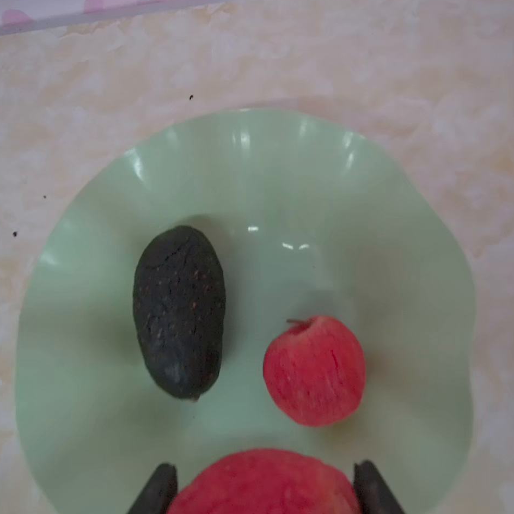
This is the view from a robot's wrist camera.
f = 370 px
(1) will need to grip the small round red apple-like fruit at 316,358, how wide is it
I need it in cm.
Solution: Roughly 5.1 cm
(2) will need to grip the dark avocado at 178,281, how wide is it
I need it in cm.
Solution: Roughly 4.9 cm
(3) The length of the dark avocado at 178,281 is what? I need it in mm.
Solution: Roughly 89 mm
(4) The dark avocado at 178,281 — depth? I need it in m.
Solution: Roughly 0.197 m
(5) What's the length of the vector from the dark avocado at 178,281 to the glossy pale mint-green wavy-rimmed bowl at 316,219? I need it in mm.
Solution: Roughly 90 mm
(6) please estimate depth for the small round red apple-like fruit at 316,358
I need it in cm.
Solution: Roughly 17.8 cm
